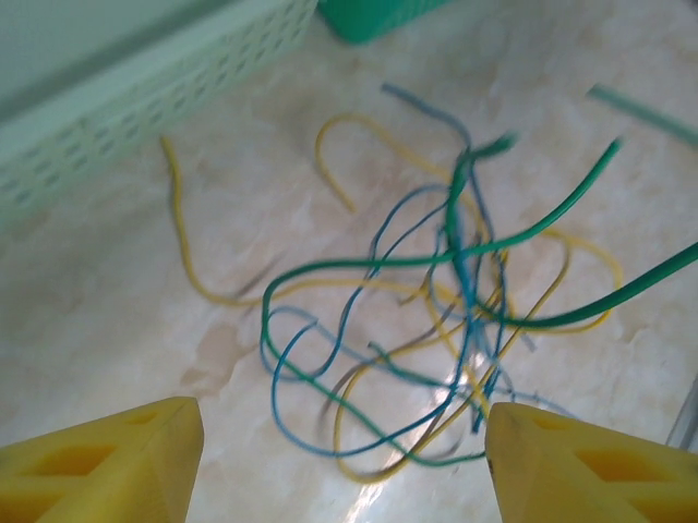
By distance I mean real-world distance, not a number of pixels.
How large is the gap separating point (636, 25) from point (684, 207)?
0.611 ft

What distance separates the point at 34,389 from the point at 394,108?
10.67 inches

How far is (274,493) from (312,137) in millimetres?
211

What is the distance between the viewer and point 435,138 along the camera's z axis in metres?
0.309

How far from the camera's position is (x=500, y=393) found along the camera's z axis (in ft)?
0.919

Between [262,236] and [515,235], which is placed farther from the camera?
[515,235]

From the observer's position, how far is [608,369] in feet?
1.022

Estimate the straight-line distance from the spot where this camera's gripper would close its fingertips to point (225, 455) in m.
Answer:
0.158

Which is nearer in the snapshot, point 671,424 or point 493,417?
point 493,417

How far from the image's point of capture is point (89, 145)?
20.0 cm

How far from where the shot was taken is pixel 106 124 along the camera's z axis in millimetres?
194

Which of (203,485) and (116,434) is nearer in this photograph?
(116,434)

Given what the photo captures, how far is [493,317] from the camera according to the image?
11.34 inches

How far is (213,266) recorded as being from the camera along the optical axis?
0.795ft

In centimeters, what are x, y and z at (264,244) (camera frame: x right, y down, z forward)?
(-4.6, -1.2, 25.4)

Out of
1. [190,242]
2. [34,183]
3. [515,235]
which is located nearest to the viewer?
[34,183]

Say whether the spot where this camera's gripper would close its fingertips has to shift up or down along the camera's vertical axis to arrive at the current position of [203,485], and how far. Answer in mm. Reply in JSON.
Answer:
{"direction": "down", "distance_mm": 78}

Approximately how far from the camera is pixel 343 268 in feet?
0.872

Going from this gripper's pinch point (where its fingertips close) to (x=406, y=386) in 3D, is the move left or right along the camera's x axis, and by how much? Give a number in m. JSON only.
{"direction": "right", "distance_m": 0.039}

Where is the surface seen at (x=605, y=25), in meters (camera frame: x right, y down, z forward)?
(0.248, -0.225, 0.398)

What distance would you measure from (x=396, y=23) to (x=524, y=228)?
172 millimetres

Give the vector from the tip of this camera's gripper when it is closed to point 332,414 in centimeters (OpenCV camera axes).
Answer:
(-0.6, 5.1, 15.1)

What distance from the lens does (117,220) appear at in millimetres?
232

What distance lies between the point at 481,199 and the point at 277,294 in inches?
6.44

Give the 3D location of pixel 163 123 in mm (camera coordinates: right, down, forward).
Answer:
(-100, -79, 239)

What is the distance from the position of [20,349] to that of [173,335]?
0.070m

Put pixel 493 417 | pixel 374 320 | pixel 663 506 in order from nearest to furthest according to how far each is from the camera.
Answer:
pixel 663 506
pixel 493 417
pixel 374 320
